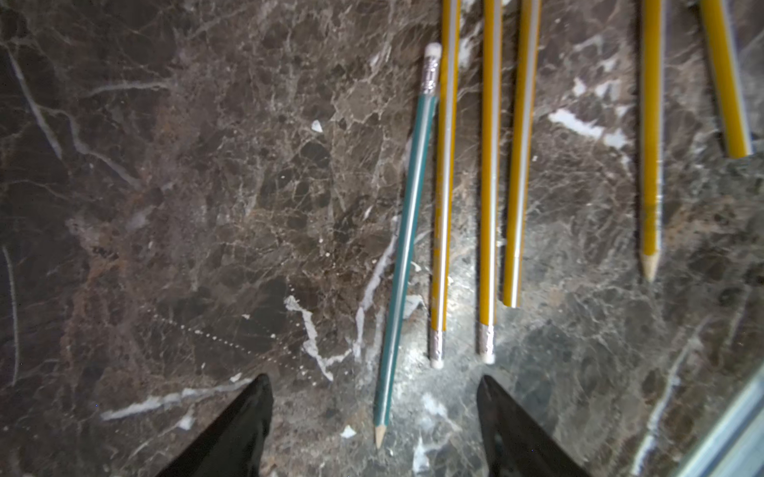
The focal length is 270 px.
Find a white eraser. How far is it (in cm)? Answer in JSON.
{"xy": [433, 50], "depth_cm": 11.6}
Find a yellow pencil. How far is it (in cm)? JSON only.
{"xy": [513, 265], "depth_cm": 12.8}
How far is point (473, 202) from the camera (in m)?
0.129
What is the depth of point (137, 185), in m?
0.123
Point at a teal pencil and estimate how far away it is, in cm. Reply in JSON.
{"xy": [428, 95], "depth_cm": 11.8}
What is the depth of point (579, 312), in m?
0.138
